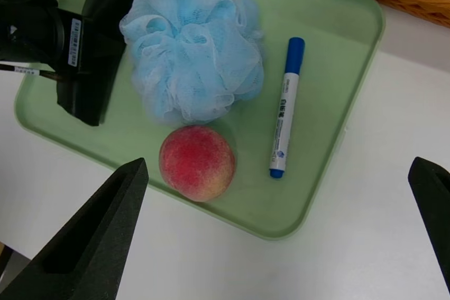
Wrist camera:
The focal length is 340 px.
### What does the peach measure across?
7.3cm.

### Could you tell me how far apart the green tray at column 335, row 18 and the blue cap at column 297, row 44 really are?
5.4cm.

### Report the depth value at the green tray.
36.2cm.

